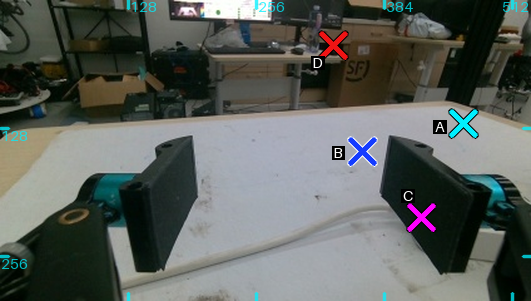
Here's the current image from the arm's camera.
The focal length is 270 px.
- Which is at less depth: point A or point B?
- point B
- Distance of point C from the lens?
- 86 mm
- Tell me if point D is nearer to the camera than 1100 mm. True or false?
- false
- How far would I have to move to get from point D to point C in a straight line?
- 2859 mm
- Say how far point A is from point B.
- 283 mm
